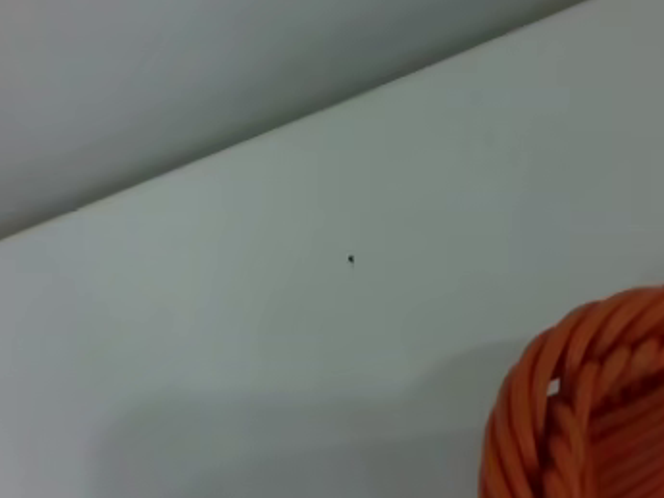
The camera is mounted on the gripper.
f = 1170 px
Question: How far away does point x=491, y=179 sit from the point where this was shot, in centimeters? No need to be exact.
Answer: 31 centimeters.

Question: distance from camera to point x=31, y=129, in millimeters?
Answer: 302 millimeters.

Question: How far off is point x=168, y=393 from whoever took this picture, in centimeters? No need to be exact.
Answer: 29 centimeters.

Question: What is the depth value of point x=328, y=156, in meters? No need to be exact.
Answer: 0.32 meters.

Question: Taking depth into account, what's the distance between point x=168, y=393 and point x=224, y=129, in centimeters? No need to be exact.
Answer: 9 centimeters.

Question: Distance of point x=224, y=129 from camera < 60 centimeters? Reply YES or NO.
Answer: YES.

